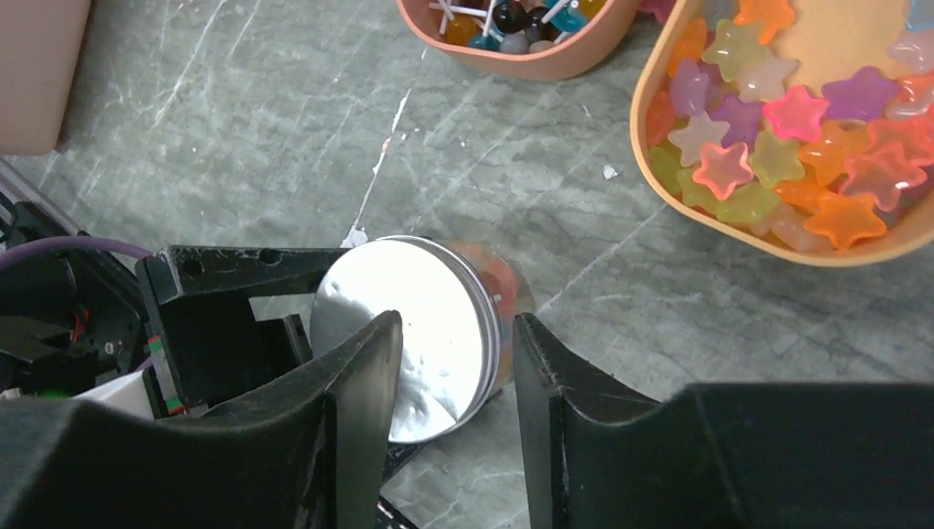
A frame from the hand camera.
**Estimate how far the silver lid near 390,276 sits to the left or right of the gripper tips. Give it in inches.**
left: 1.1

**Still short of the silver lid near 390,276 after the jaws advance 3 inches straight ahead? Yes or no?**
no

